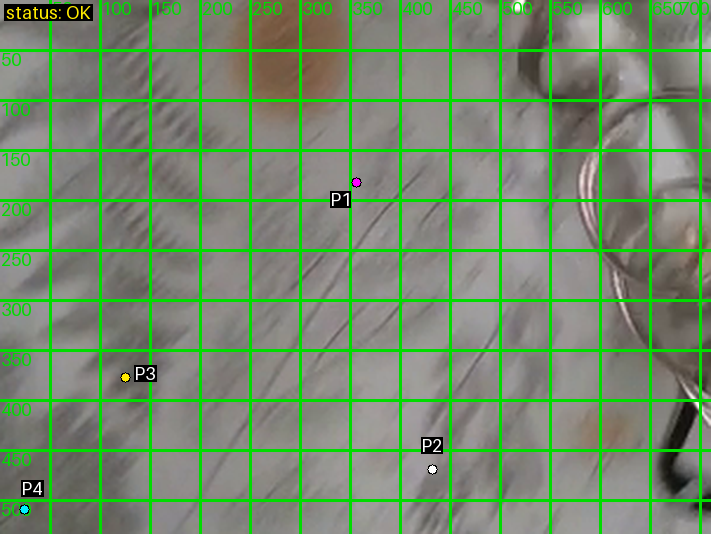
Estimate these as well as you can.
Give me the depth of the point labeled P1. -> about 26.8 centimetres
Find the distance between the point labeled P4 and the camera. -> about 36.2 centimetres
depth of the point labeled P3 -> about 32.6 centimetres
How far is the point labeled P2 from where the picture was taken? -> about 27.3 centimetres
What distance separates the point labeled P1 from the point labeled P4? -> about 18.9 centimetres
